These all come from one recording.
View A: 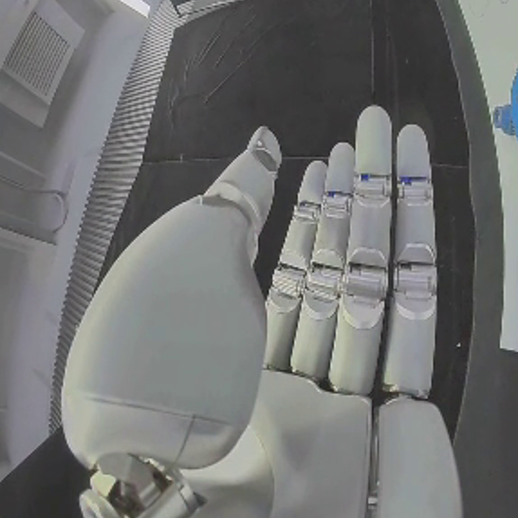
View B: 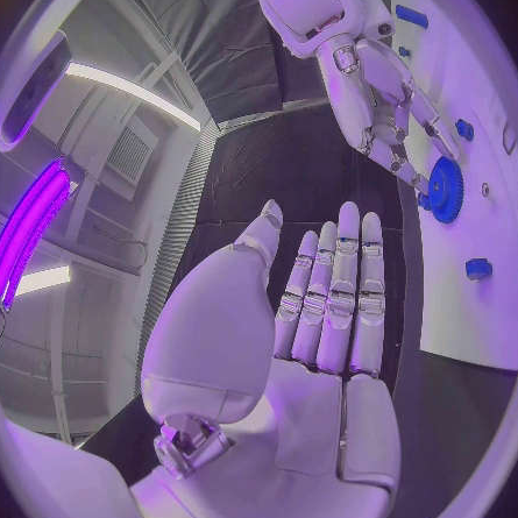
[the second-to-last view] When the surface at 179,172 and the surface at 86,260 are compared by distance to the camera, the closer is the surface at 179,172.
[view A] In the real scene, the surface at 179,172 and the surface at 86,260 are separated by 0.747 meters, point to point.
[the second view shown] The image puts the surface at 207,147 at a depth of 1.380 meters.
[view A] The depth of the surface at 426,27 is 0.606 meters.
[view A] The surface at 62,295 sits 1.236 meters from the camera.
